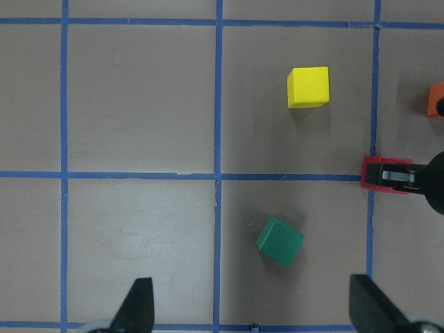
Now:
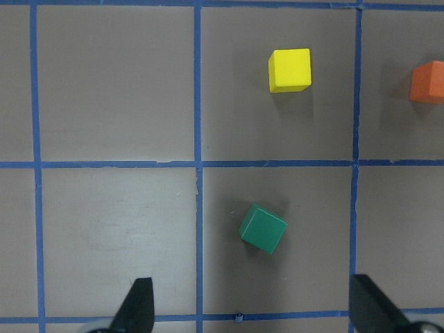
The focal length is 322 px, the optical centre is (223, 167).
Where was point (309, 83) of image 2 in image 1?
[327, 100]
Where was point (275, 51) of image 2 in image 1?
[294, 69]
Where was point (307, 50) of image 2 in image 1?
[326, 68]
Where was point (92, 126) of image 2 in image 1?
[117, 139]
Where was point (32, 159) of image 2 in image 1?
[59, 170]
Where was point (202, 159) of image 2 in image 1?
[222, 172]
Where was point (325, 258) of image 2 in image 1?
[341, 272]
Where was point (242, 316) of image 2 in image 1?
[258, 327]
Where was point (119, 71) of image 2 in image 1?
[144, 87]
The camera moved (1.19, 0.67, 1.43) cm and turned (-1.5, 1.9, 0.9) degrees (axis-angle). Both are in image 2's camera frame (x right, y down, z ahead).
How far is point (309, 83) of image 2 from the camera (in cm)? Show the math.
Same point in image 1: (327, 100)
Lens distortion: small
With the camera's turn undone = (327, 100) rotated by (1.5, -1.9, -0.9) degrees = (315, 90)
Disparity in y = 90 - 83 = 7 px, too small to triangulate
Depth ≈ 44.0 cm
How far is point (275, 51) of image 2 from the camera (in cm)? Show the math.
Same point in image 1: (294, 69)
Lens distortion: small
With the camera's turn undone = (294, 69) rotated by (1.5, -1.9, -0.9) degrees = (282, 59)
Disparity in y = 59 - 51 = 8 px, too small to triangulate
Depth ≈ 43.8 cm
